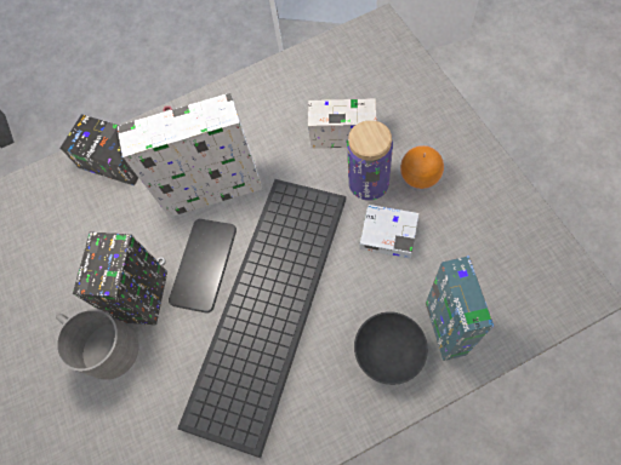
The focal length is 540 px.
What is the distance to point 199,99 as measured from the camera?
41.01 inches

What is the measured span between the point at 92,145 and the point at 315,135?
38.4 centimetres

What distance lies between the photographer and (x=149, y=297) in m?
0.833

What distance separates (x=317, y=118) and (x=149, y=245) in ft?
1.177

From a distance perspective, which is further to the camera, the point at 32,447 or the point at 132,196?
the point at 132,196

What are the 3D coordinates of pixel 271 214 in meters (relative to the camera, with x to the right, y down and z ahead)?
(-0.066, -0.029, 0.909)

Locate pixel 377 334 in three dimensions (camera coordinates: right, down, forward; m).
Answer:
(0.104, 0.157, 0.824)

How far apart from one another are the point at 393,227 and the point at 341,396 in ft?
0.914

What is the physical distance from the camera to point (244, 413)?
2.566 ft

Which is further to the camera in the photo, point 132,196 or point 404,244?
point 132,196

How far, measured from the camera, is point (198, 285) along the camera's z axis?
87.9 cm

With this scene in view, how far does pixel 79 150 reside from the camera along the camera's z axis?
36.65 inches

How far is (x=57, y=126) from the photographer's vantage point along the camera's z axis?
2.041m

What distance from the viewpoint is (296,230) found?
0.894 metres

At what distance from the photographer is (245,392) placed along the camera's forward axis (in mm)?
794

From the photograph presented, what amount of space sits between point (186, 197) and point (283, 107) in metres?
0.264

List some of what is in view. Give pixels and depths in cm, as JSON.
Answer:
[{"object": "bowl", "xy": [391, 348], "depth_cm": 81.5}, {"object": "box", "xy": [457, 309], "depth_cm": 64.8}, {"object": "mug", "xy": [93, 344], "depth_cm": 85.8}]
